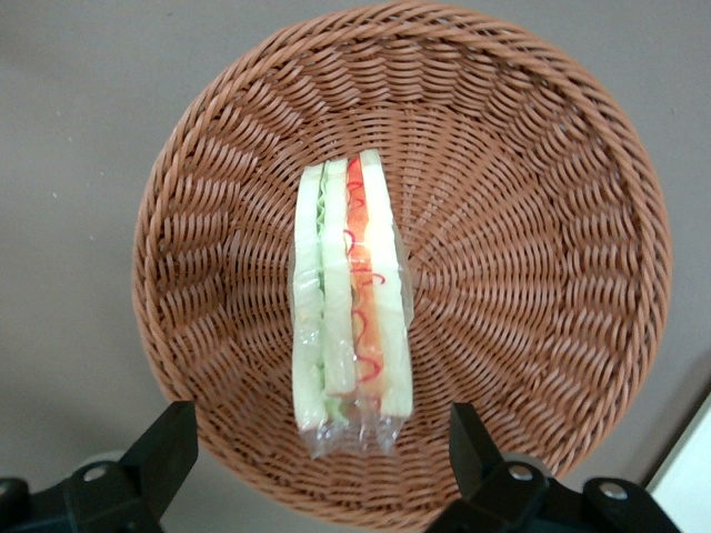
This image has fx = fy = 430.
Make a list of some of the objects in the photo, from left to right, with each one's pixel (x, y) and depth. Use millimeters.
1. wrapped sandwich: [351, 305], 179 mm
2. brown wicker basket: [529, 209], 266 mm

